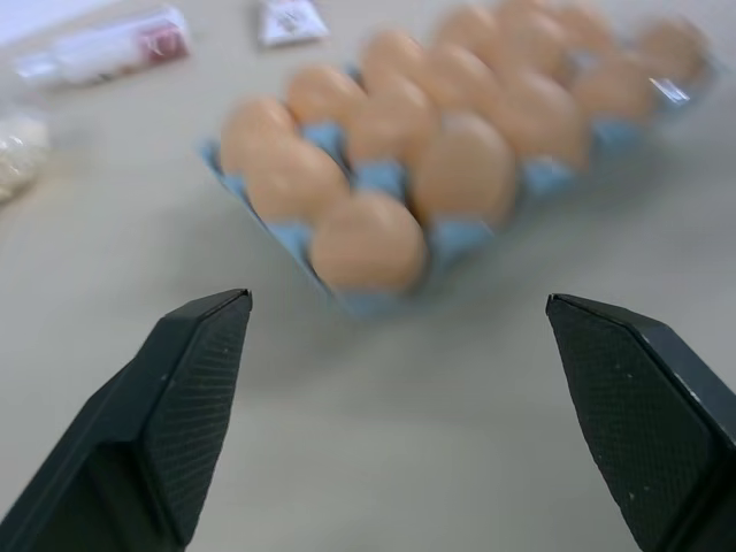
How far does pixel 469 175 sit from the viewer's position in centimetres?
16.2

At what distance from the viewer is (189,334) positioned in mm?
71

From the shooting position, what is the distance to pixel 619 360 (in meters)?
0.074

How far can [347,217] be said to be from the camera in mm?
158

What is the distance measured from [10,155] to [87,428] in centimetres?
30.3

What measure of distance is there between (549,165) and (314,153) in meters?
0.092

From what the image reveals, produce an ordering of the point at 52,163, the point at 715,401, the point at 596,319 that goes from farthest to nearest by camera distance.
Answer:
the point at 52,163 → the point at 596,319 → the point at 715,401

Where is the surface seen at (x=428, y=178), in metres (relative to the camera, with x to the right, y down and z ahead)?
(0.022, -0.037, 0.169)

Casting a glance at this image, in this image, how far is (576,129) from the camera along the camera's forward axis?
0.178m

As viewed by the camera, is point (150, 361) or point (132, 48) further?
point (132, 48)

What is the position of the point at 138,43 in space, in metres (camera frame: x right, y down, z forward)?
(-0.189, -0.194, 0.369)

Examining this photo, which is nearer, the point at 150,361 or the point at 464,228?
the point at 150,361

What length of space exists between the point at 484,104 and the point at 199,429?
16.9 centimetres

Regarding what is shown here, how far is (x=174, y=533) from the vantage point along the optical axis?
65 mm

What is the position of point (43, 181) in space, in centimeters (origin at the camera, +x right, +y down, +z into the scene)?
(-21.3, -6.3, 29.4)

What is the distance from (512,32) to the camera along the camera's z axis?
21.9cm

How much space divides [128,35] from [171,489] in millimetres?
416

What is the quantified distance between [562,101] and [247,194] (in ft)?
0.429

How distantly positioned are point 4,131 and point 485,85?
0.288 m

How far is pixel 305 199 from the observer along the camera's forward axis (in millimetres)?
168

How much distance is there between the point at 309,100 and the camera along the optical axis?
0.665 ft

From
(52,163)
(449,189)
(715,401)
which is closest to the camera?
(715,401)

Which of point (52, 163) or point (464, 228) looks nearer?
point (464, 228)
